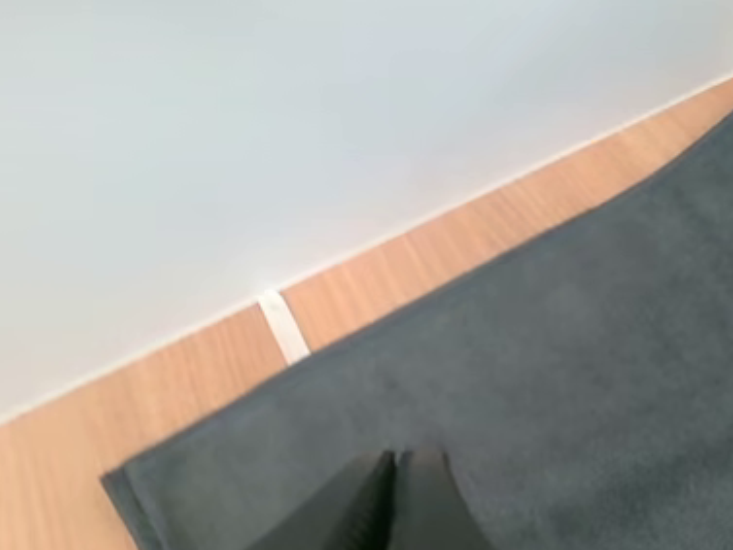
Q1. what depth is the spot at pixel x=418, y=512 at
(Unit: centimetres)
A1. 9.7

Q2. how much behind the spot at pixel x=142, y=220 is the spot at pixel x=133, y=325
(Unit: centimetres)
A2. 5.4

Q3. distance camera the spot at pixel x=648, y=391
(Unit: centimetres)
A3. 32.1

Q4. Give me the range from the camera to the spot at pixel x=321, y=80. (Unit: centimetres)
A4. 28.3

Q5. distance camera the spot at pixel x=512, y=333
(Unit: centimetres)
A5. 34.8

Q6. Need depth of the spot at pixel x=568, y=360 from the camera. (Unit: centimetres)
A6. 33.6

